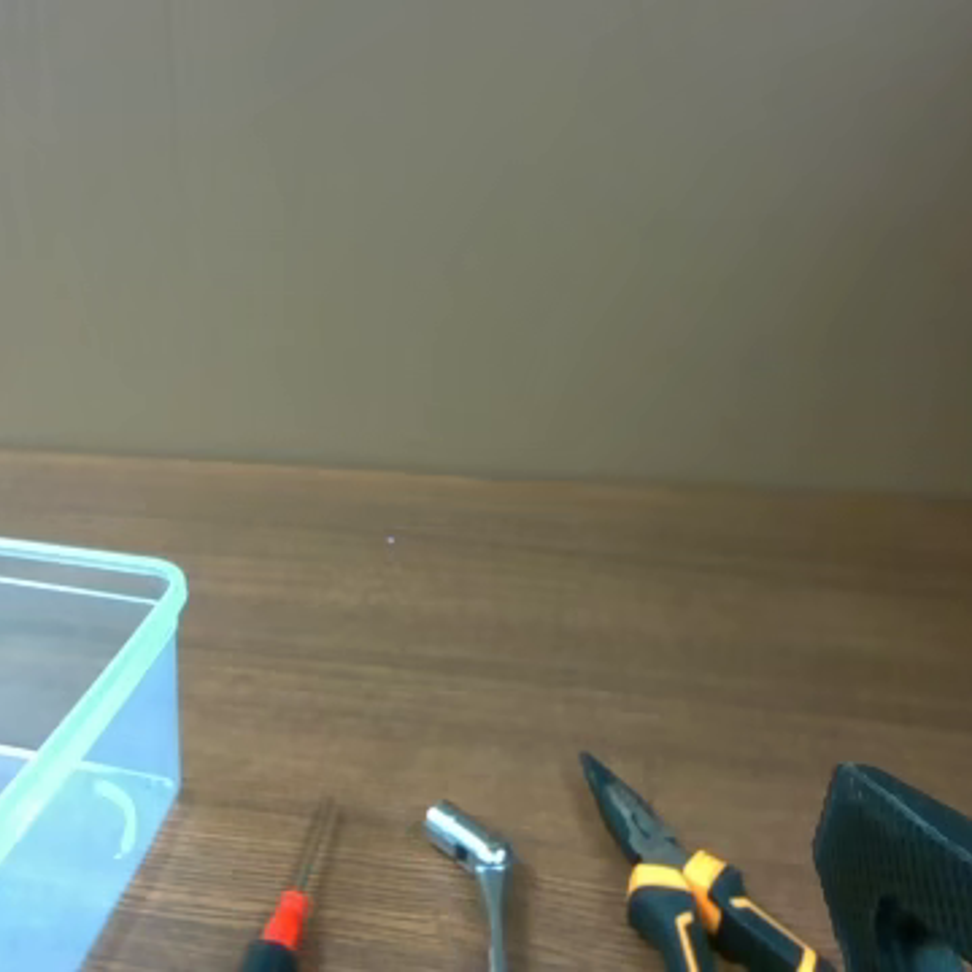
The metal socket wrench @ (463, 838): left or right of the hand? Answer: right
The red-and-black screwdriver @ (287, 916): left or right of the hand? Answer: left
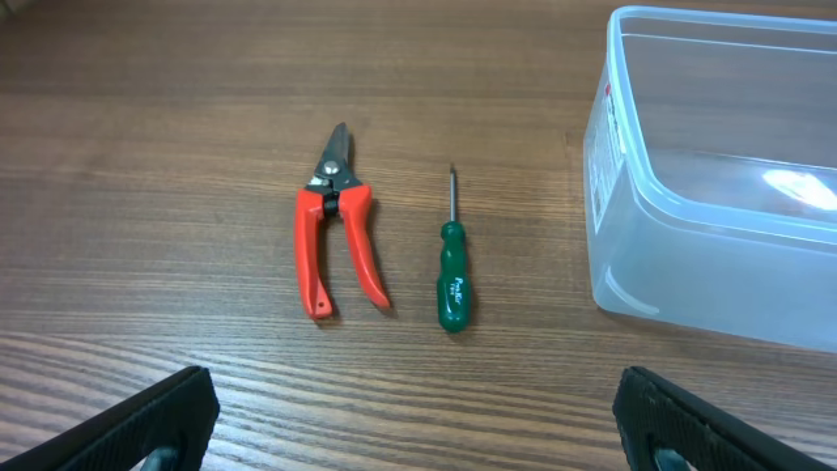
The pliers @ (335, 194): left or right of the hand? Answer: left
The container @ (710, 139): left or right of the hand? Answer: right
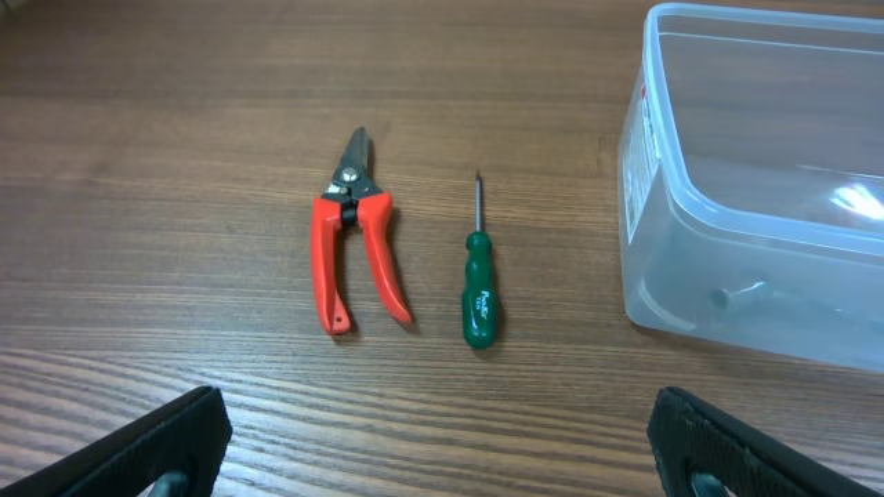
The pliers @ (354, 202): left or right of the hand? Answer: left
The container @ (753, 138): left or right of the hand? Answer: right
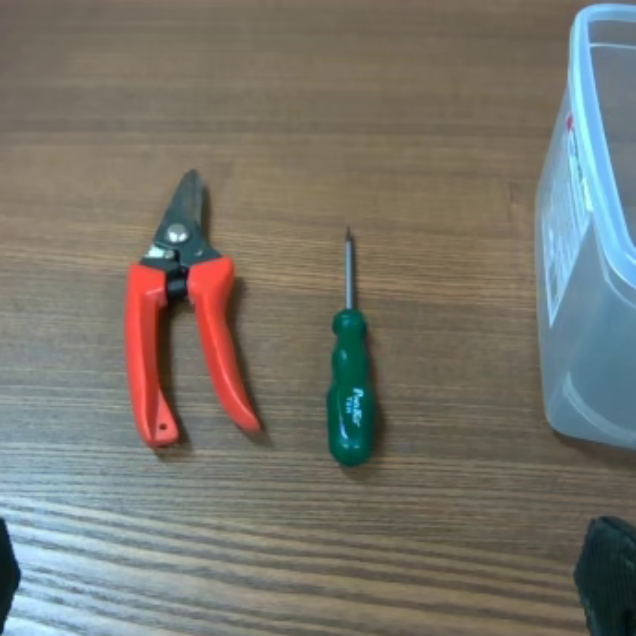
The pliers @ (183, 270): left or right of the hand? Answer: left
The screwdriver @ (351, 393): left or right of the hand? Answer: right
